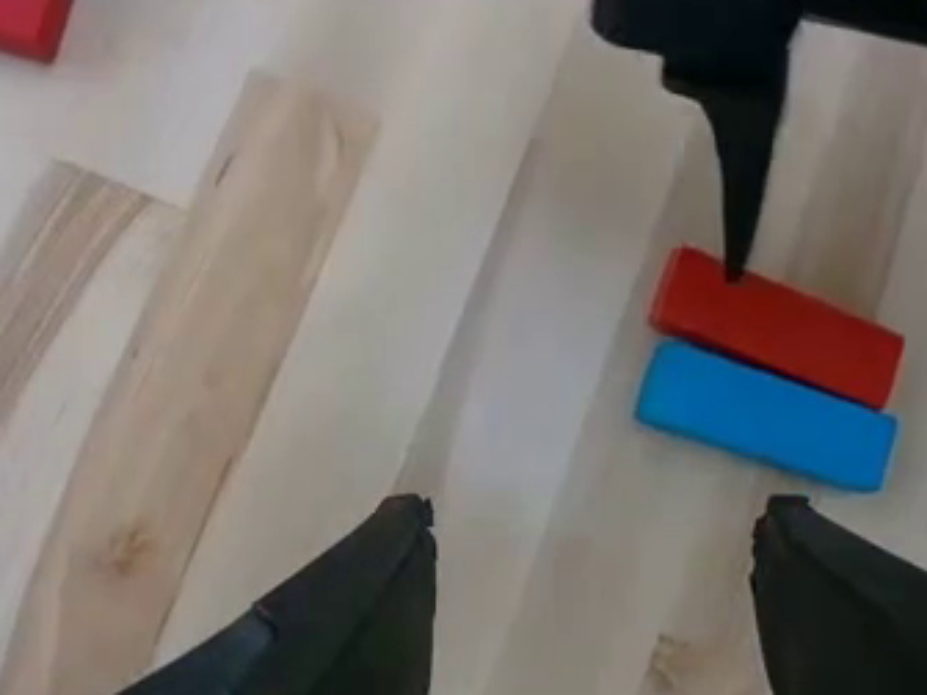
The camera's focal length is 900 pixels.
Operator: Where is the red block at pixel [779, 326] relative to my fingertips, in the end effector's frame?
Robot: right 69 mm, down 22 mm, forward 163 mm
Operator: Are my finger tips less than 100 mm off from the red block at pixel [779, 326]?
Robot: no
